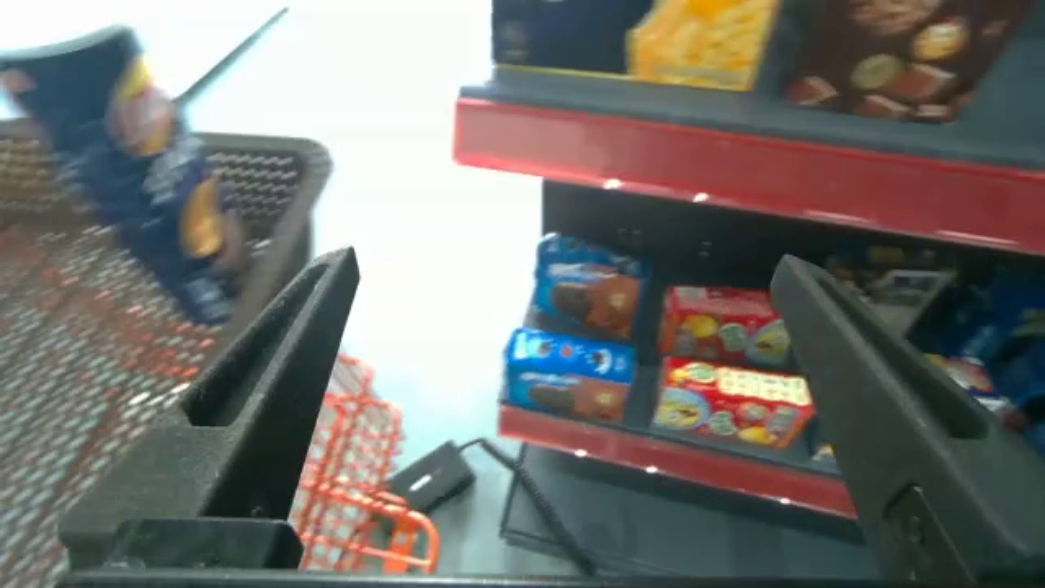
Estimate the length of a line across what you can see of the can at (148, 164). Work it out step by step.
Real size ≈ 6.7 cm
Edges: (89, 203), (193, 136)
Size in pixels = sqrt((193 - 89)^2 + (203 - 136)^2) = 124 px
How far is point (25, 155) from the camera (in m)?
0.415
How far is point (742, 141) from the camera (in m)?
0.283
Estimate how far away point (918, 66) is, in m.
0.262
